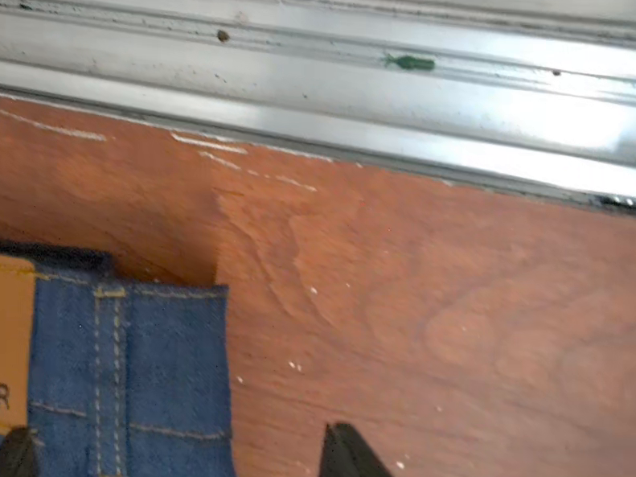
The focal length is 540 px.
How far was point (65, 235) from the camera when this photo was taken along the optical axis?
17.3 centimetres

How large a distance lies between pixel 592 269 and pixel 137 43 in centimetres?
17.1

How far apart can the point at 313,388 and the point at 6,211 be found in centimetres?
11.7

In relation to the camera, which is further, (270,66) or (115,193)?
(270,66)

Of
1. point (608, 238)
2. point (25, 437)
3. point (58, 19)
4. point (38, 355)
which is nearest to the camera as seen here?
point (25, 437)

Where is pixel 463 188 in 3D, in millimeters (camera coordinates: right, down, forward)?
(41, -15, 176)

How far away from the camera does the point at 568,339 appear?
0.182m

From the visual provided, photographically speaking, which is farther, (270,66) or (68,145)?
(270,66)

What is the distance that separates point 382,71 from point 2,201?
5.65 inches

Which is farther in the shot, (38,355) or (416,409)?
(416,409)

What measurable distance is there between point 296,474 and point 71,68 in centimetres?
16.6

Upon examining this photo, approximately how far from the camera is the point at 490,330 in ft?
0.595

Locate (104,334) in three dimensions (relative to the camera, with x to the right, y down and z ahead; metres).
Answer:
(-0.062, 0.026, 0.153)

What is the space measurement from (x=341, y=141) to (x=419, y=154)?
0.088ft

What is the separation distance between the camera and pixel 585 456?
188 millimetres

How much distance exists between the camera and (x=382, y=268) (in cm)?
17.7

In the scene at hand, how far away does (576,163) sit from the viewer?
19.4 centimetres

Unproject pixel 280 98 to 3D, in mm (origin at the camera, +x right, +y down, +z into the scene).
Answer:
(-15, -51, 207)

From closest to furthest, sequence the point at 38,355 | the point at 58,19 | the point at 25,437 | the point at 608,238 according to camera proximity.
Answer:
the point at 25,437 < the point at 38,355 < the point at 608,238 < the point at 58,19

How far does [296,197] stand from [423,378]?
0.063 meters

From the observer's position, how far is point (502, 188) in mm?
197

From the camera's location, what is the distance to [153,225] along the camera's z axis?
173mm

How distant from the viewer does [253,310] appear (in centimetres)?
17.8
